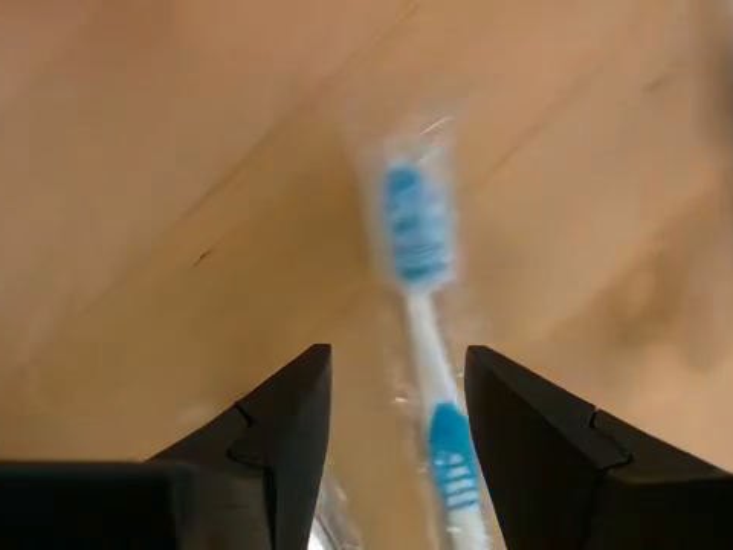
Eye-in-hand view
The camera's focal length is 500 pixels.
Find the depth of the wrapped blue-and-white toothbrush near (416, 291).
13.7 centimeters

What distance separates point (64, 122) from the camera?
11.6 centimeters

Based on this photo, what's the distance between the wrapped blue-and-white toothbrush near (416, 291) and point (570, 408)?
6.6 centimeters

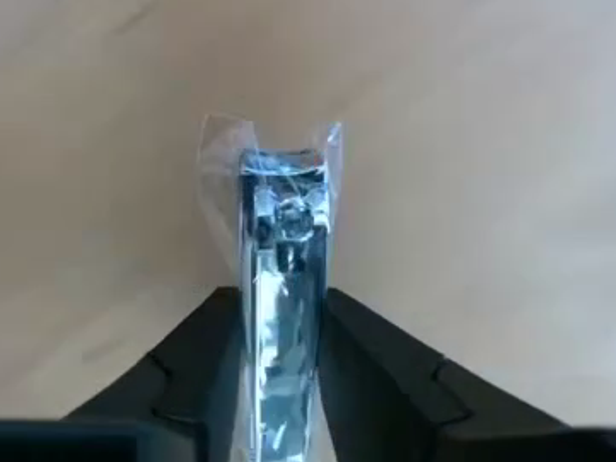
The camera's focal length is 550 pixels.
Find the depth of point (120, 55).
9.4 centimeters

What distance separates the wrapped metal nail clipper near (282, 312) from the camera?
9.6 centimeters

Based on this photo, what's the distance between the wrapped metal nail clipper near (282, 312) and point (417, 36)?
5.6 centimeters

